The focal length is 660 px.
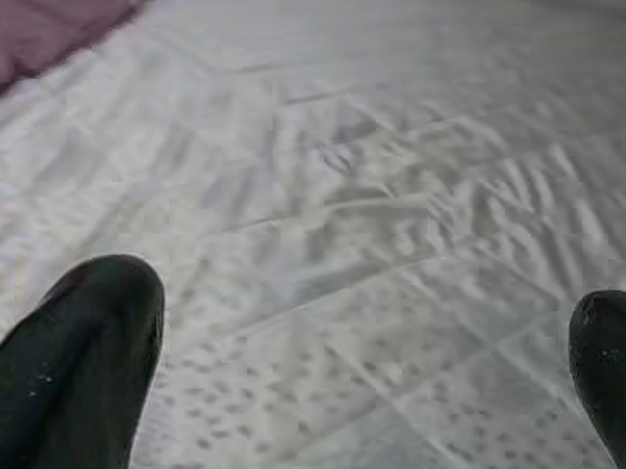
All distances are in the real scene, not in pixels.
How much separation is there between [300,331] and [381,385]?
0.211ft

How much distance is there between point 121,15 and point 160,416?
0.64 metres

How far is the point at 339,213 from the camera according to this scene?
1.800 feet

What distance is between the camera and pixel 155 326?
102mm

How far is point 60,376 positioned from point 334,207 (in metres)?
0.49

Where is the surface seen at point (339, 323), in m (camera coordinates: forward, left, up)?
(0.436, -0.017, -0.059)

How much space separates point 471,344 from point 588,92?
0.60m

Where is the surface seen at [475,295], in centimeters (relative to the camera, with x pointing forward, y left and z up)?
(48.2, -12.0, -4.6)

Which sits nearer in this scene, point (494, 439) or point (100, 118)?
point (494, 439)

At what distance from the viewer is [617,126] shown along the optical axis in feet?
2.69

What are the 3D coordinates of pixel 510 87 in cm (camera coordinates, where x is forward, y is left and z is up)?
(87.0, -26.1, 19.4)

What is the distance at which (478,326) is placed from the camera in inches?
17.87

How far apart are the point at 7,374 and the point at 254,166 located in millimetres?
531

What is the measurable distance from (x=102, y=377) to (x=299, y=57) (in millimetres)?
797

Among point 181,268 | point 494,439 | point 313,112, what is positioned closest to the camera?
point 494,439

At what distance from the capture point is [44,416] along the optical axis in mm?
62

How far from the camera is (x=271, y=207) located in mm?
542

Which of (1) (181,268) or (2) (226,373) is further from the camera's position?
(1) (181,268)

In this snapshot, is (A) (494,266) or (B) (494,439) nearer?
(B) (494,439)

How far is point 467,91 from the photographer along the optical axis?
0.83m

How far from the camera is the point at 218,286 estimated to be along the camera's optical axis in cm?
44.8

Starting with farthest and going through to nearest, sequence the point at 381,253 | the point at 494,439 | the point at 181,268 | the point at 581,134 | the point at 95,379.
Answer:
the point at 581,134
the point at 381,253
the point at 181,268
the point at 494,439
the point at 95,379

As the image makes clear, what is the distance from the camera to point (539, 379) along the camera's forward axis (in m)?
0.42
